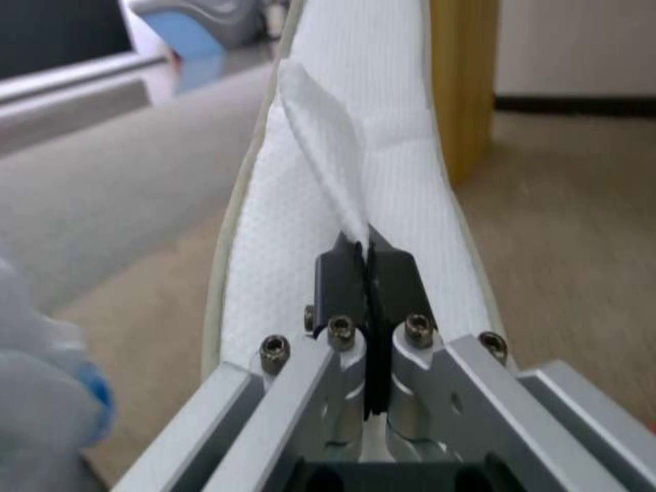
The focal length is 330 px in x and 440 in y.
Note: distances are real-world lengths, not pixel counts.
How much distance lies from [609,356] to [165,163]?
1542 mm

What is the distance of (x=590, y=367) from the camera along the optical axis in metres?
0.43

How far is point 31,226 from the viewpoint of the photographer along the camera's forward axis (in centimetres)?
115.4

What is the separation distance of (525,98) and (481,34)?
1.684ft

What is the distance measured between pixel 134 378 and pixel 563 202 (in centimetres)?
90.3

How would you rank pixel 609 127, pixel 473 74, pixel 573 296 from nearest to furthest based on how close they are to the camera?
pixel 573 296 < pixel 473 74 < pixel 609 127

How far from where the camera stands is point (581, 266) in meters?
0.57

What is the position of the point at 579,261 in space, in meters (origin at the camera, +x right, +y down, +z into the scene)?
(0.446, 0.020, 0.581)

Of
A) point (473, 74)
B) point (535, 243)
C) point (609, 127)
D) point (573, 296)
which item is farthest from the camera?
point (609, 127)

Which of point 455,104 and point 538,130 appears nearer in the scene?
point 455,104

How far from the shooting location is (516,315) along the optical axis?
51.9 centimetres

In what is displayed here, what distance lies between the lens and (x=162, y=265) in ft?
2.69

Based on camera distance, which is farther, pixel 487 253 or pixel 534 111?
pixel 534 111

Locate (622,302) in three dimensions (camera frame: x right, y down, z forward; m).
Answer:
(0.452, 0.064, 0.501)

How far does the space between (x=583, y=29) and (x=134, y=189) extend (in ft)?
5.25

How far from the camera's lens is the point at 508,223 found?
705 mm

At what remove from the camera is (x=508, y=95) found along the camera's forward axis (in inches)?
47.18

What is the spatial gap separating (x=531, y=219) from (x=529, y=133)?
455mm

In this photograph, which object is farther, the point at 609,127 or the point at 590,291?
the point at 609,127

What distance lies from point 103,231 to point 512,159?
1.24 meters

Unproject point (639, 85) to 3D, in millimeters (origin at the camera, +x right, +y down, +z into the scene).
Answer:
(923, -359, 968)

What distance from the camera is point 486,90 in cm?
86.1

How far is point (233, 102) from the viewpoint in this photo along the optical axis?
2206 millimetres
